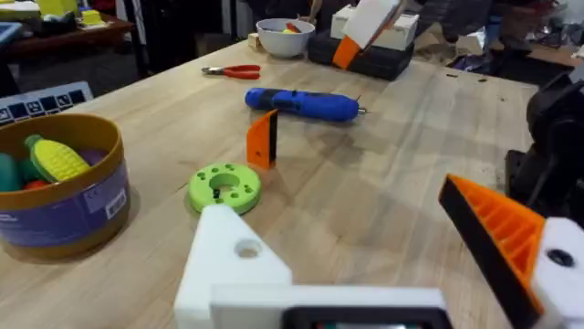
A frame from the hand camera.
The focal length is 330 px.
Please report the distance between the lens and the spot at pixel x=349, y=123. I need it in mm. 597 mm
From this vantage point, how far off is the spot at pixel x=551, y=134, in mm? 372 mm
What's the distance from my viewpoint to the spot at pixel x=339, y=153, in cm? 52 cm
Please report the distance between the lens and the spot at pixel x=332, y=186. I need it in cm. 45 cm
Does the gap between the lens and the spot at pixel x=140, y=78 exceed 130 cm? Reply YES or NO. YES
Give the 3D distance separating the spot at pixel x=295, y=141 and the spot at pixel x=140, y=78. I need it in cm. 269 cm
